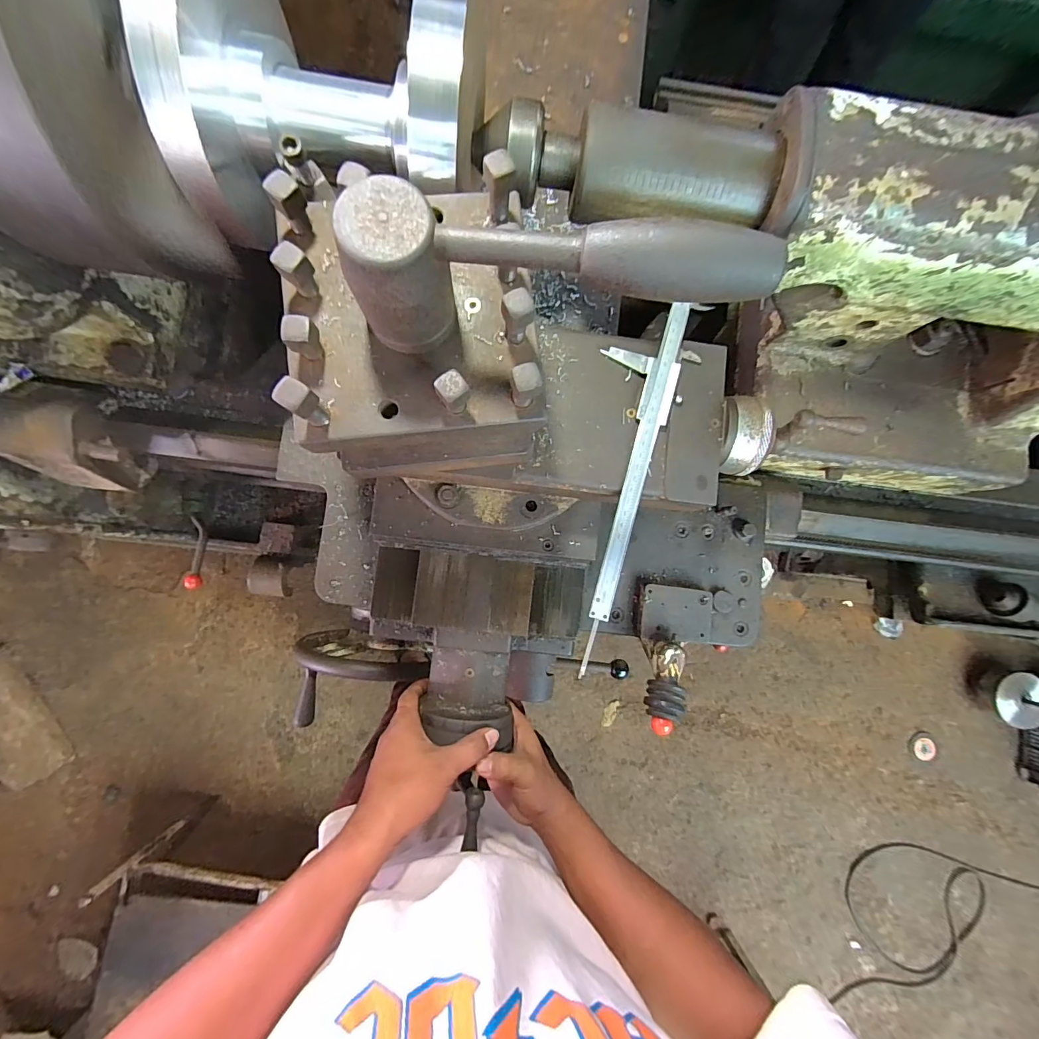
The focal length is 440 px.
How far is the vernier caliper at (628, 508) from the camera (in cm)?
36.5
